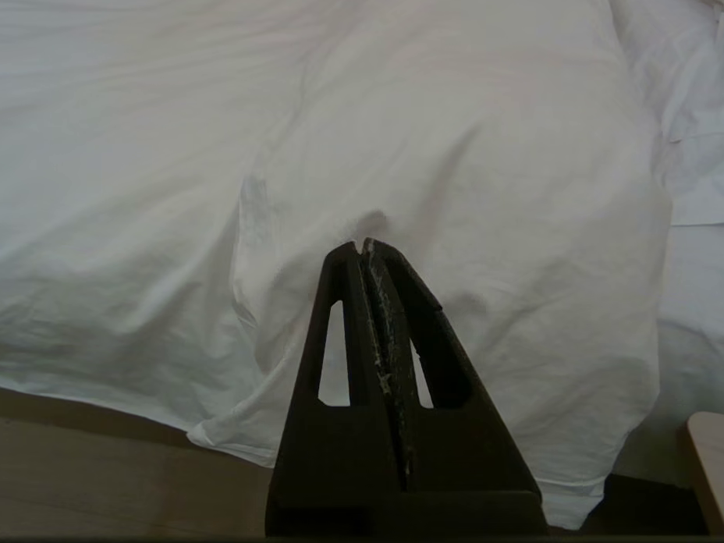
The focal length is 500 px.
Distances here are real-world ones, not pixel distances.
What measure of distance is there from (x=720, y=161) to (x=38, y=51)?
0.717 meters

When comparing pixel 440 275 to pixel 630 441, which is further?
pixel 630 441

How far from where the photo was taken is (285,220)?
0.337 metres

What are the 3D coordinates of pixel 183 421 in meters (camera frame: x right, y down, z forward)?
(-0.169, 0.142, 0.469)

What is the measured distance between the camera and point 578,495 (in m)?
0.416

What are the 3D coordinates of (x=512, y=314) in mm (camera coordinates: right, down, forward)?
(97, 27, 331)

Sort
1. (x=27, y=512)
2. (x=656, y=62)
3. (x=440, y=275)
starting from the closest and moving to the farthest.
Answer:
(x=440, y=275)
(x=656, y=62)
(x=27, y=512)

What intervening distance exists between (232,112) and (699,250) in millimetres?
436

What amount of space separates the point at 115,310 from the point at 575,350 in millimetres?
345

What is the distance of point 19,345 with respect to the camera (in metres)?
0.426

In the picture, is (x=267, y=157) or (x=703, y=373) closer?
(x=267, y=157)

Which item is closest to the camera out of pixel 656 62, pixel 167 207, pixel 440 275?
pixel 440 275

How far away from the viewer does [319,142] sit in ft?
1.132

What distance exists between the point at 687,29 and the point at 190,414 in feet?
2.191

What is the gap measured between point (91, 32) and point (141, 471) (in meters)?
0.674

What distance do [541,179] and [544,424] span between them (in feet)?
0.578

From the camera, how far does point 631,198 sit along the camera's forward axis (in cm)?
33.9

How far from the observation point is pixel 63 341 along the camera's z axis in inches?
16.46

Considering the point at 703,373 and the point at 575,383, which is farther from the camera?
the point at 703,373

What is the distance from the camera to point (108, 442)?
33.99 inches

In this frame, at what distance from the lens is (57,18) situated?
62.8 cm

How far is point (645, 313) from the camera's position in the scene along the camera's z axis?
35.1 cm

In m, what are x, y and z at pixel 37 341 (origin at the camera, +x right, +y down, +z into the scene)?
(-0.281, 0.060, 0.421)
